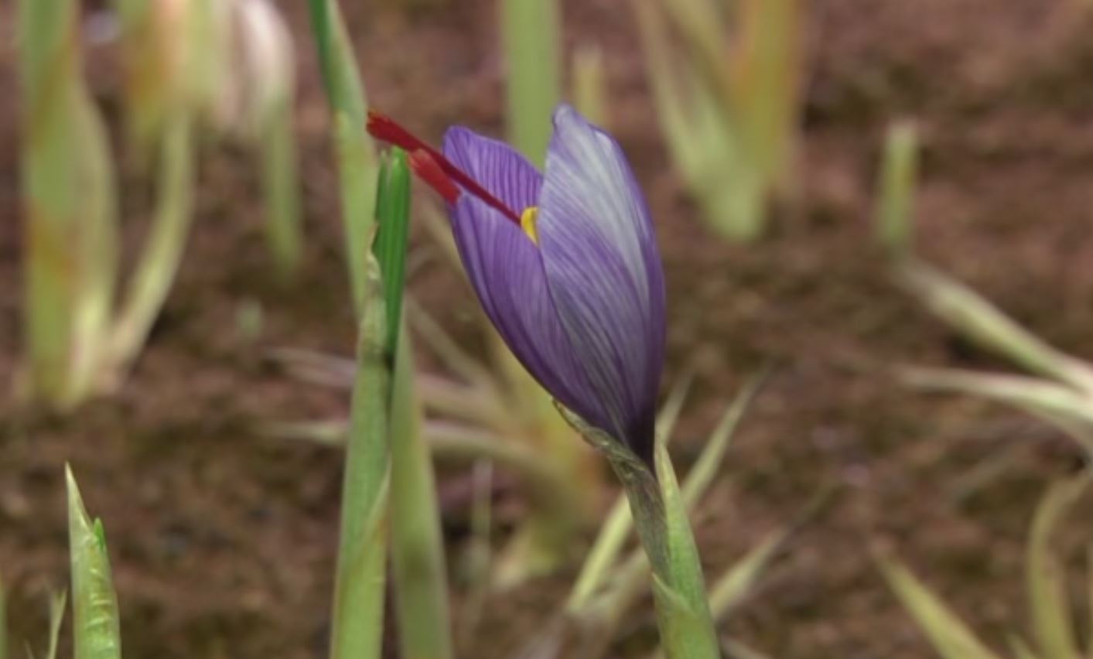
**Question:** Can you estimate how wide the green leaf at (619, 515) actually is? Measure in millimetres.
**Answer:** 3

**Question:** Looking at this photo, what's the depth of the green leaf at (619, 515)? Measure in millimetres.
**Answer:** 410

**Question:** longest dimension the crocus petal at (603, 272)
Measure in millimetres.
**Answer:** 36

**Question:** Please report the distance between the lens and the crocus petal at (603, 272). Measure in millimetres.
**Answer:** 273

